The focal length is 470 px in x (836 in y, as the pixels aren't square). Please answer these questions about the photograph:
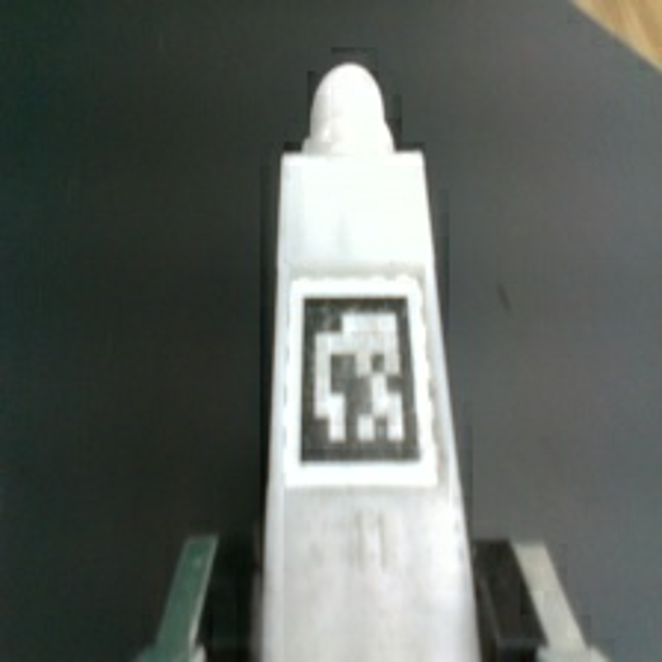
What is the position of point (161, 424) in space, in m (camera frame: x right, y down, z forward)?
(-0.050, 0.016, 0.135)

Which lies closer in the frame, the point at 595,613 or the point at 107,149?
the point at 595,613

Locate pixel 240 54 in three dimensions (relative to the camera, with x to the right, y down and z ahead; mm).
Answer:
(-38, -61, 187)

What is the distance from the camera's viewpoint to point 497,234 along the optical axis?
0.159m

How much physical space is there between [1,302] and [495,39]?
187 millimetres

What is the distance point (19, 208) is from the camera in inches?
6.27

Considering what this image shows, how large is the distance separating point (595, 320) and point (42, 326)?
173 millimetres

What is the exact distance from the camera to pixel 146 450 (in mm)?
132

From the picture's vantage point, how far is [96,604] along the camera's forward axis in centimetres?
11.9

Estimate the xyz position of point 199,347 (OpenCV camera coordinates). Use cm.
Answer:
(-4.2, 0.4, 14.3)

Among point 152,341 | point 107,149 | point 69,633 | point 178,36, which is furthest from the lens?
point 178,36

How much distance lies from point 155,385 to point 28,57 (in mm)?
107

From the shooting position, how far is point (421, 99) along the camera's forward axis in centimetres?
18.0

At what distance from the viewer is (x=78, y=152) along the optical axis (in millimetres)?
168

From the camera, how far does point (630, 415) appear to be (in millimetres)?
139

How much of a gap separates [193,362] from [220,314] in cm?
1.2

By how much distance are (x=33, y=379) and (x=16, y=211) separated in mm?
41

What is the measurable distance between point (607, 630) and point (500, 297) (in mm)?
61

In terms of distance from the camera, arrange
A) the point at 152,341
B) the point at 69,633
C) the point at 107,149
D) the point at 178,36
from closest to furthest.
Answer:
the point at 69,633, the point at 152,341, the point at 107,149, the point at 178,36

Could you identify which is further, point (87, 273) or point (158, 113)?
point (158, 113)

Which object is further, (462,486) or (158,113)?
(158,113)

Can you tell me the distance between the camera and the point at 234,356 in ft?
0.467

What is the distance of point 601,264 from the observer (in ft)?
0.513
